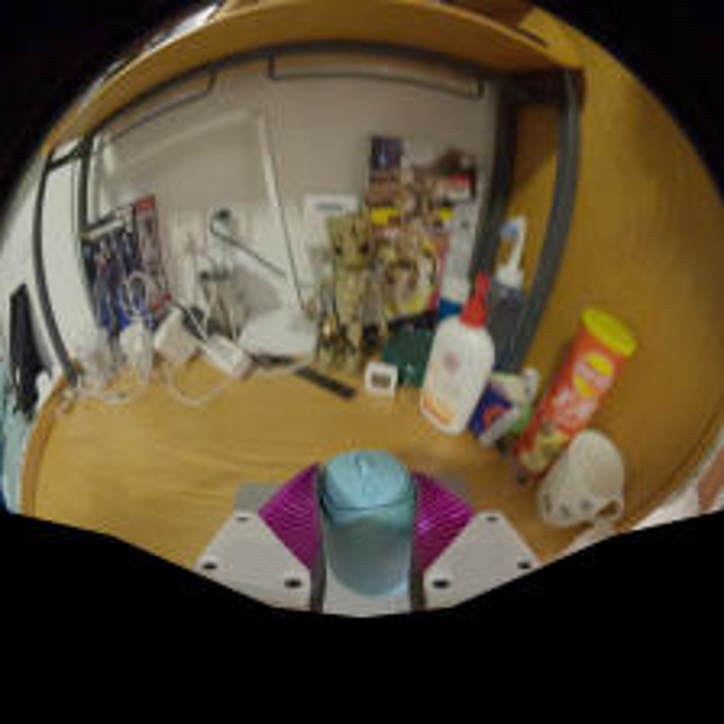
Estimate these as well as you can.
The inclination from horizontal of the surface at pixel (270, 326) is 3°.
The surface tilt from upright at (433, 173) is 1°.
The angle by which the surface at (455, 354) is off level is 86°.
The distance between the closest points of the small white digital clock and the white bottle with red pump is 4 centimetres.
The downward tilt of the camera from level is 38°.
